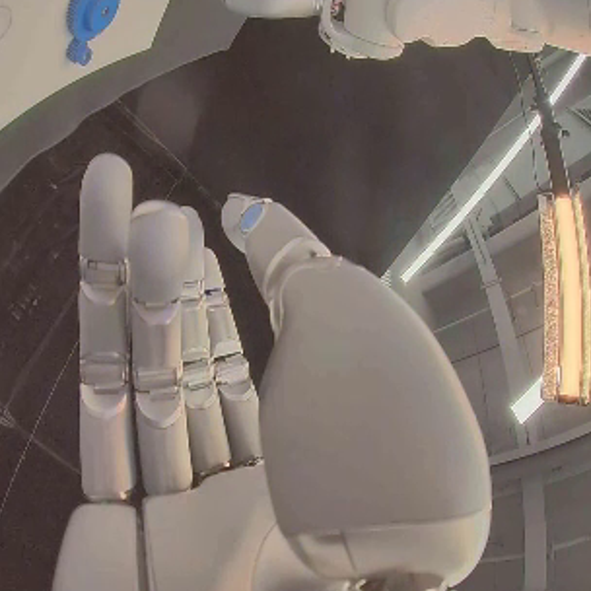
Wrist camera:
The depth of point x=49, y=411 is 44.5 cm.
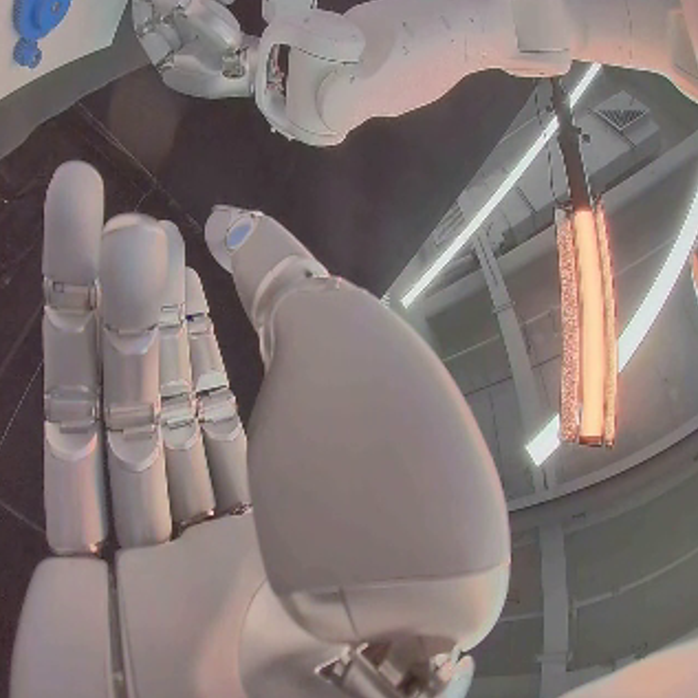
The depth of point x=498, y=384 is 253.4 cm.
